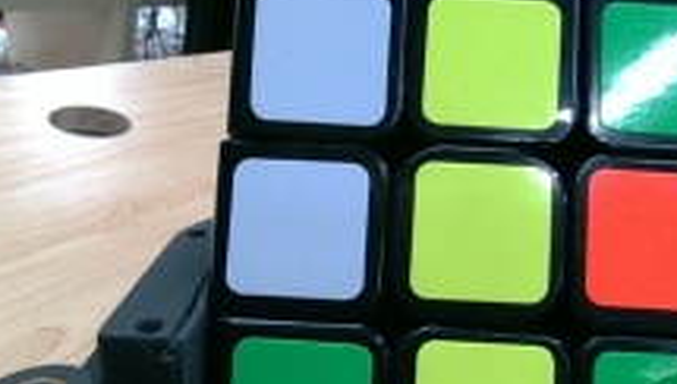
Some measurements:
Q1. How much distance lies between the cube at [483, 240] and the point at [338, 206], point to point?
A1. 1.8 centimeters

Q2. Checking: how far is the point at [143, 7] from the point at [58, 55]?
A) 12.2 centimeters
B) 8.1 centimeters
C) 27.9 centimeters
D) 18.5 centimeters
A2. C

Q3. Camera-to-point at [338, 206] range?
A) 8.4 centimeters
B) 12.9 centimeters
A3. A

